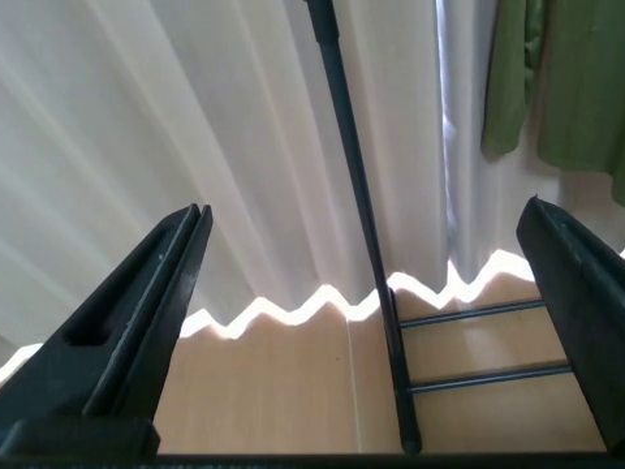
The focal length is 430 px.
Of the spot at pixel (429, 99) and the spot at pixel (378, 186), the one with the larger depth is the spot at pixel (378, 186).
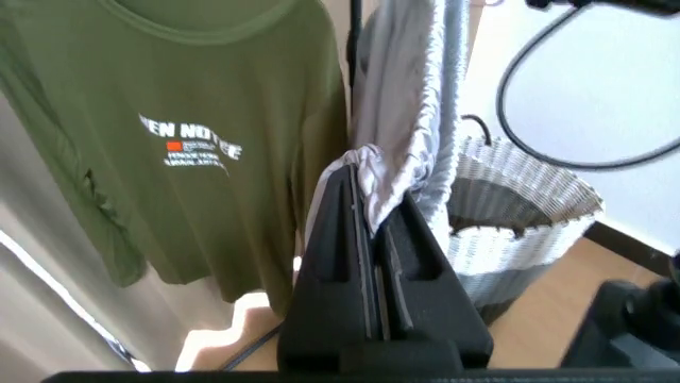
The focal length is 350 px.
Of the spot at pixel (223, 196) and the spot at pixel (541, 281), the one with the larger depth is the spot at pixel (541, 281).
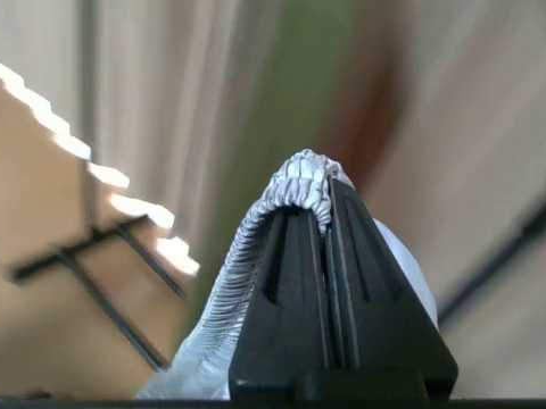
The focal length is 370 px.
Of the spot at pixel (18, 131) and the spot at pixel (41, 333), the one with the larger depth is the spot at pixel (18, 131).
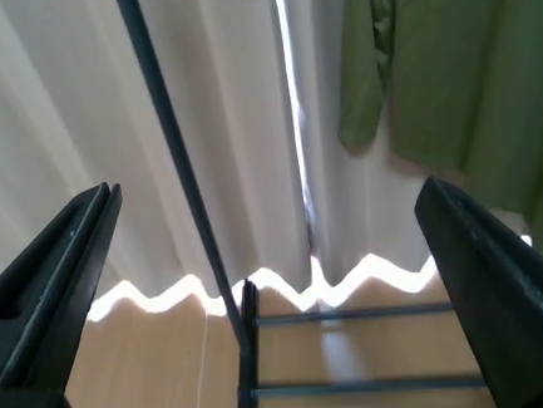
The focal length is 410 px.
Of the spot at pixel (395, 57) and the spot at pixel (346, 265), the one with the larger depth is the spot at pixel (346, 265).
